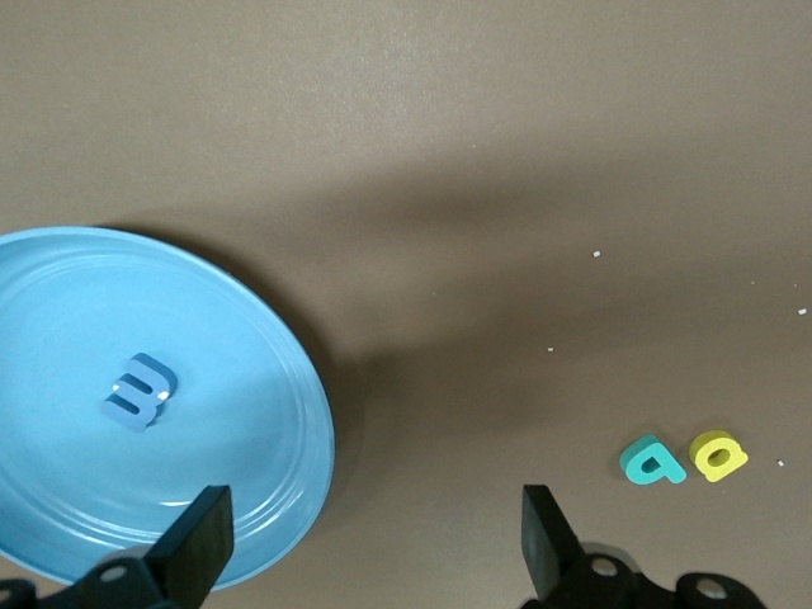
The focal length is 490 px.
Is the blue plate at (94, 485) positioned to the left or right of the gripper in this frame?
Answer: Left
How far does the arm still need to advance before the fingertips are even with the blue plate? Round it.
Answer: 3 in
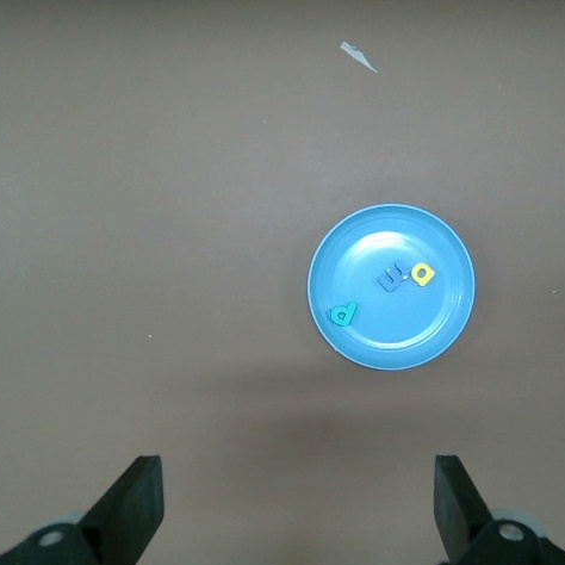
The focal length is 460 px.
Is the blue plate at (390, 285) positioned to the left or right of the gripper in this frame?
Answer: Right
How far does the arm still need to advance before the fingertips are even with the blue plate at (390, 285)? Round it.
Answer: 16 in
